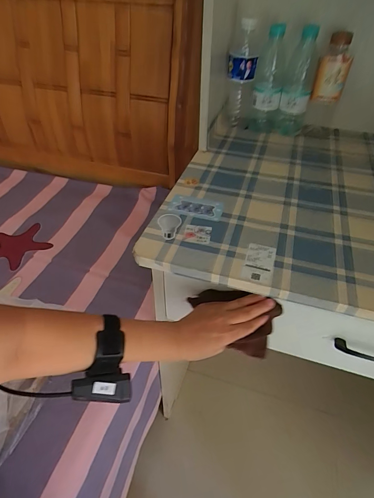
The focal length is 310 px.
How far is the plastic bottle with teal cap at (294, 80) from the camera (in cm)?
69.7
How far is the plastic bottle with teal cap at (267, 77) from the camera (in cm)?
70.2
